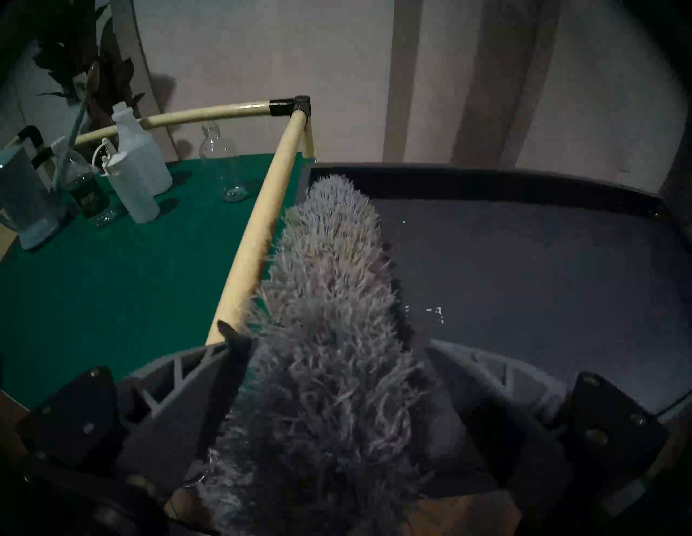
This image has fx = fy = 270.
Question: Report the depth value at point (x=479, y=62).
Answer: 121.6 cm.

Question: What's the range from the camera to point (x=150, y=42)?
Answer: 106.0 cm.

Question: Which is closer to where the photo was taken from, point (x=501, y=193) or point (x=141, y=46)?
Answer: Point (x=501, y=193).

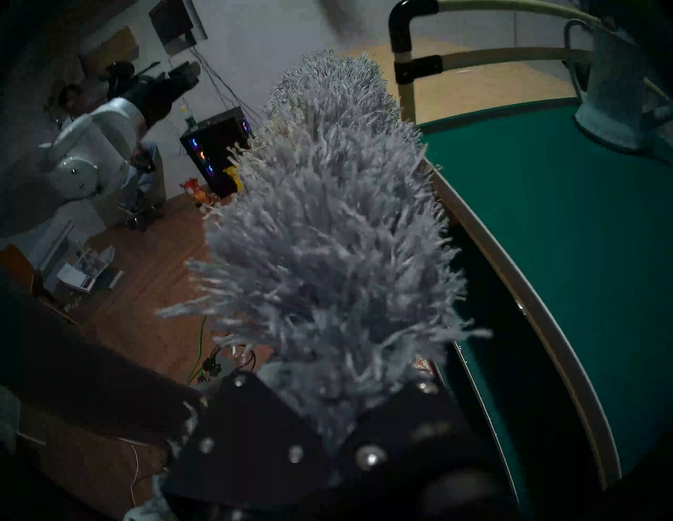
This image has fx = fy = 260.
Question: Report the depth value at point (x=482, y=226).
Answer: 28.2 cm.

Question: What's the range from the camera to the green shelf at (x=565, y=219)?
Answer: 25.7 cm.

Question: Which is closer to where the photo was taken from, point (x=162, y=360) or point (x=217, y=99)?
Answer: Point (x=162, y=360).

